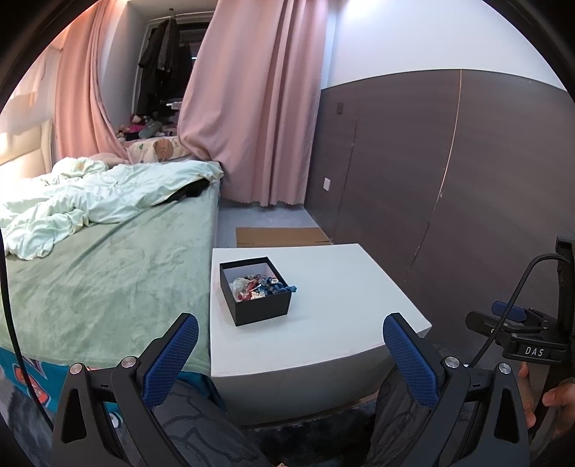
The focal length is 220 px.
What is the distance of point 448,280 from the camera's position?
2.182ft

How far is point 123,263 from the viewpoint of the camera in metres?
0.45

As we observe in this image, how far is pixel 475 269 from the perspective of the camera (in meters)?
0.55

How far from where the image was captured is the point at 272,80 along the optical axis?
1.38m

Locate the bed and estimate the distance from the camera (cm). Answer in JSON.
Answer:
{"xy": [107, 259], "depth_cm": 44.5}

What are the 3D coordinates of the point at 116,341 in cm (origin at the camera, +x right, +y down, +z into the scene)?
(-29.9, 15.9, 27.3)

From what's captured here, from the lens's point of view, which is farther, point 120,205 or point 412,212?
point 412,212

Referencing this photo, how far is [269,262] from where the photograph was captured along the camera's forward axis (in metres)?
0.45

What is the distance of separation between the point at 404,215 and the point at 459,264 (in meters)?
0.36

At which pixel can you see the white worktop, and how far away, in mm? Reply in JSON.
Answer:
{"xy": [334, 287], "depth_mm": 490}

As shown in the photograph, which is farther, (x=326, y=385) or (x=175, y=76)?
(x=175, y=76)

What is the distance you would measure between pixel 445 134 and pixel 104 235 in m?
1.26

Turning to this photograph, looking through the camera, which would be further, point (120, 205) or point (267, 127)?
point (267, 127)

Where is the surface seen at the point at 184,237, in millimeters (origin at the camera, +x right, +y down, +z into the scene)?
(-307, -36, 602)

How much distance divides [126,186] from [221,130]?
38.50 inches

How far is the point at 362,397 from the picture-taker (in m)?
0.52

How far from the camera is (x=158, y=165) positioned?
1.11 metres

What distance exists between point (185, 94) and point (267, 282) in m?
1.70

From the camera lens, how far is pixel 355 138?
1228 millimetres

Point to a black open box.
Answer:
(256,292)
